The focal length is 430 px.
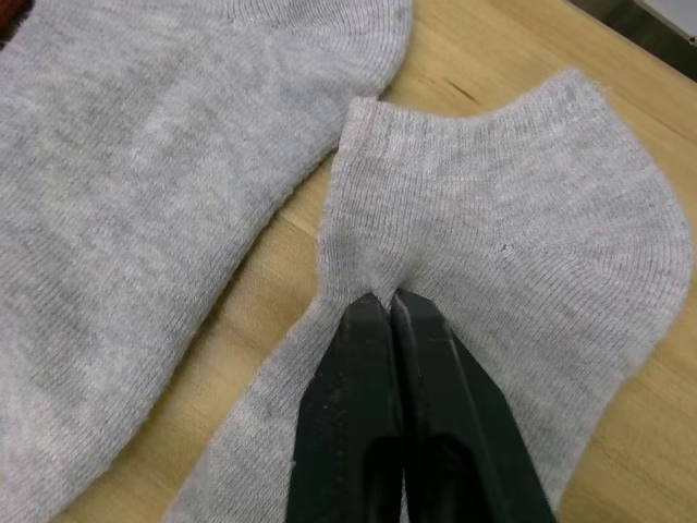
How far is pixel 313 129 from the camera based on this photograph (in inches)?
4.36

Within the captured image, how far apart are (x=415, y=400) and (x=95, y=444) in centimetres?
7.2

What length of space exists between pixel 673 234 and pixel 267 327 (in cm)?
9.9

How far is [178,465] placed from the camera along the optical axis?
100 mm

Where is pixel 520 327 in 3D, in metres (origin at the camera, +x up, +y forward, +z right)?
(-0.016, 0.095, 0.039)

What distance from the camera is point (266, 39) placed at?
0.374 ft

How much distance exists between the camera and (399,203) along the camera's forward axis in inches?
3.99

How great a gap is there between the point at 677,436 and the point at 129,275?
0.142m

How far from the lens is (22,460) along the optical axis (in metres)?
0.090

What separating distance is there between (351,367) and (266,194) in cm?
5.5

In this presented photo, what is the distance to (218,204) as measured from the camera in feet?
0.340

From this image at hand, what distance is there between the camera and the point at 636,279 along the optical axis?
9.6 cm

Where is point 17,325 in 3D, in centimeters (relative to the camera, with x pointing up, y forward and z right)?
(-1.5, 9.3, -7.3)

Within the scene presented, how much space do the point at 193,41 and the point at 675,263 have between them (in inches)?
5.20

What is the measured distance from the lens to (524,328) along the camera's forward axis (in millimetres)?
95

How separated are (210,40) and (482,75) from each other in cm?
7.8

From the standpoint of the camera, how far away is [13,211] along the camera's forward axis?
0.100 metres

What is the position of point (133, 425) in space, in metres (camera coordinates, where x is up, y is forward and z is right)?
(-0.037, 0.093, -0.047)
